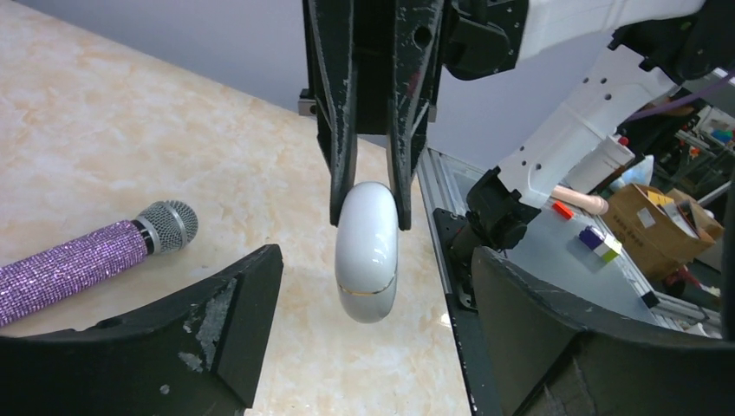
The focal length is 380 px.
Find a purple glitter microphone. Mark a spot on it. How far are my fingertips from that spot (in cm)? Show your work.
Where the fingertips would meet: at (373, 256), depth ≈ 14.9 cm
Purple glitter microphone: at (52, 275), depth ≈ 27.3 cm
Ahead = object depth - fingertip depth = 27.3 - 14.9 = 12.4 cm
Right of the fingertips ≈ -23.7 cm
Down from the fingertips ≈ 3.0 cm
Total distance = √(ahead² + right² + down²) = √(12.4² + (-23.7)² + 3.0²) = 26.9 cm
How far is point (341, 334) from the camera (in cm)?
39.7
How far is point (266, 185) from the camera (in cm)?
51.0
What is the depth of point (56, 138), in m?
0.408
